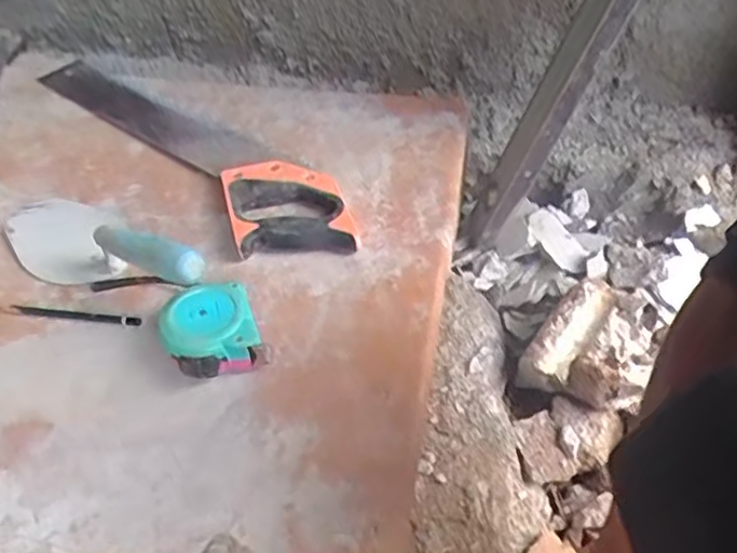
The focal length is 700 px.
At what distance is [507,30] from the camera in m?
0.857

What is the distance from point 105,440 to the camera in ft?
1.714

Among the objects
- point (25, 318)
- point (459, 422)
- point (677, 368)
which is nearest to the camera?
point (677, 368)

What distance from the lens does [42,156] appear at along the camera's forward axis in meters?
0.788

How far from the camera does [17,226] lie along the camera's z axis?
67.1 cm

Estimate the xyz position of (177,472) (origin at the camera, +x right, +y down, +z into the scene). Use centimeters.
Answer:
(-13.8, 14.1, 50.3)

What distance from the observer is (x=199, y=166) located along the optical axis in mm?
754

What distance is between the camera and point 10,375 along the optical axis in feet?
1.855

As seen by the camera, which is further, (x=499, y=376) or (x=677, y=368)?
(x=499, y=376)

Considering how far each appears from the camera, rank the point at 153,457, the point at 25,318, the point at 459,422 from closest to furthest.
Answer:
the point at 153,457 < the point at 25,318 < the point at 459,422

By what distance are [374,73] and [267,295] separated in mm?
468

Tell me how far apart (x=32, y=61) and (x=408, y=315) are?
25.84 inches

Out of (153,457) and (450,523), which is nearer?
(153,457)

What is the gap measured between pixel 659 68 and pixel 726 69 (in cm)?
7.7

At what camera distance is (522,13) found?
0.841 m

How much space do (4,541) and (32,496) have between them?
3.2 cm

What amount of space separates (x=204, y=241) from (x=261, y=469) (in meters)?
0.261

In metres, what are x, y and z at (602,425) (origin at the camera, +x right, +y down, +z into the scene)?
(0.233, 0.147, 0.692)

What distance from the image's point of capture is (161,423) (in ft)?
1.745

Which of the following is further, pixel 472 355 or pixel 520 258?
pixel 520 258

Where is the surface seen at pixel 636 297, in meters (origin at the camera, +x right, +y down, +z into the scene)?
(0.276, 0.022, 0.719)

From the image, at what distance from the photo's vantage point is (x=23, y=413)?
0.535 metres

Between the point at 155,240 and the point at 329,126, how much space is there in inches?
13.08
